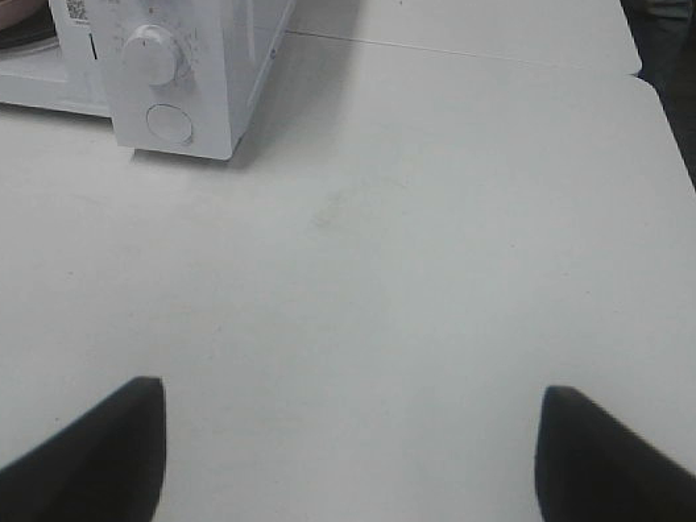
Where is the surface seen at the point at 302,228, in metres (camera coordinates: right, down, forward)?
(-0.035, -0.025, 0.502)

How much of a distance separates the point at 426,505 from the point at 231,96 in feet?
1.039

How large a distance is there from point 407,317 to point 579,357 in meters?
0.116

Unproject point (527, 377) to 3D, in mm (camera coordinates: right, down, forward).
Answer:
(116, 75, 423)

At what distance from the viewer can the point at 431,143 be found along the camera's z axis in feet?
1.916

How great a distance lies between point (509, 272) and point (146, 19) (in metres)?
0.308

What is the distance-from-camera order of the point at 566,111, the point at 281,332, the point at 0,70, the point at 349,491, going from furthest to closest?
the point at 566,111 → the point at 0,70 → the point at 281,332 → the point at 349,491

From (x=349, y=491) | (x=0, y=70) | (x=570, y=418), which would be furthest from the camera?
(x=0, y=70)

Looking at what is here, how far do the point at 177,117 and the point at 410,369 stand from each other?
10.22 inches

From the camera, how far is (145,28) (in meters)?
0.447

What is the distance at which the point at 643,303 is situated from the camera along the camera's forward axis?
47.2 centimetres

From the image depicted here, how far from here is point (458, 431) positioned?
15.54 inches

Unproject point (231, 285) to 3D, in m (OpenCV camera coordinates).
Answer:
(-0.081, 0.017, 0.461)

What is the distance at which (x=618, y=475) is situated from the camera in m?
0.095

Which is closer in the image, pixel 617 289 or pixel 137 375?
pixel 137 375

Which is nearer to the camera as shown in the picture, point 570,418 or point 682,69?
point 570,418

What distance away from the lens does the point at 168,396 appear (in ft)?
1.318

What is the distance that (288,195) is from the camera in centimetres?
52.6

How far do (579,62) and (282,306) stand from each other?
17.49 inches

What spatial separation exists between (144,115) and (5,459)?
260 millimetres

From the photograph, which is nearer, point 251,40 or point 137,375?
point 137,375

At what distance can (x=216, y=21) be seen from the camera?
443 mm

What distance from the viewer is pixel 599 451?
100 millimetres
